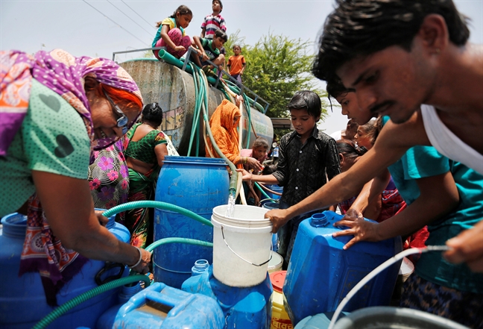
How much farther than the white plastic bucket at column 241, row 245 is the blue plastic barrel at column 193, row 198 from the camera?
A: 0.57 meters B: 0.96 meters
Answer: A
Guess how far the woman's head scarf at column 225, row 131 is from the lens.
A: 3.04 meters B: 4.40 meters
Answer: A
what's the real distance the blue plastic barrel at column 193, row 198 to the blue jerrycan at column 335, row 269
A: 1.89 meters B: 0.96 meters
Answer: B
